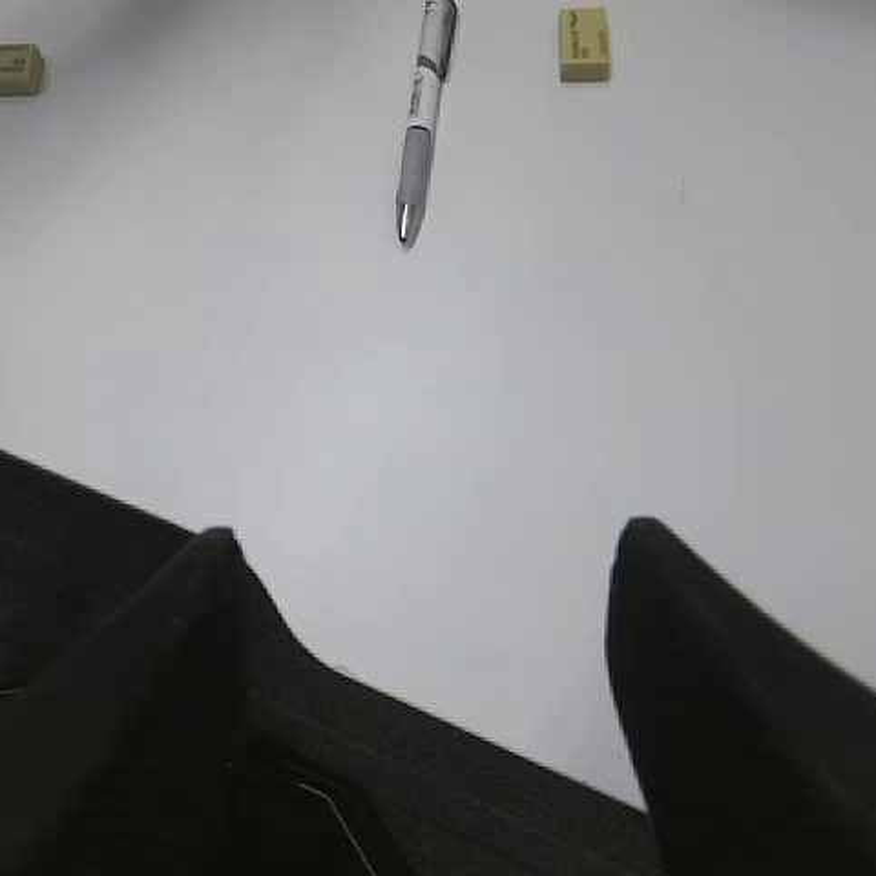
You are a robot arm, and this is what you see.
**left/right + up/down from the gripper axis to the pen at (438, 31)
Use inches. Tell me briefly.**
The gripper should go 0.4 in right and 2.3 in up.

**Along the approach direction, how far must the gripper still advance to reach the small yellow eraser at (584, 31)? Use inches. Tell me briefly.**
Around 13.2 in to go.

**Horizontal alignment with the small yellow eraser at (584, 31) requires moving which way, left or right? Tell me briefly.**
Right for the small yellow eraser at (584, 31).

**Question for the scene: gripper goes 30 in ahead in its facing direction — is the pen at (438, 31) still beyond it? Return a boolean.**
false

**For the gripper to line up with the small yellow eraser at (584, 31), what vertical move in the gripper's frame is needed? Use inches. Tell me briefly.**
The small yellow eraser at (584, 31) is 2.3 in up.

